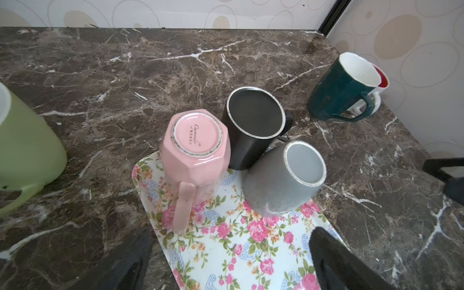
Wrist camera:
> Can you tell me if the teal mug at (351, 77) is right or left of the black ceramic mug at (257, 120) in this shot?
right
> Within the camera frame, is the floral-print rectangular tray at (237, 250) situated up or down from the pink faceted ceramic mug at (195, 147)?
down
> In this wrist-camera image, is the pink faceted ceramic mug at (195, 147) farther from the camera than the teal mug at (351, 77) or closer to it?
closer
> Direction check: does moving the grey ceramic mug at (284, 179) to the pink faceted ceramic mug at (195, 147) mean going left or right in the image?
left
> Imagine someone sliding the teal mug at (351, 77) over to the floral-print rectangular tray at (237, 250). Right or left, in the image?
left
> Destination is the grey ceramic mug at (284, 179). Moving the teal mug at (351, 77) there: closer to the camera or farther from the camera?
closer
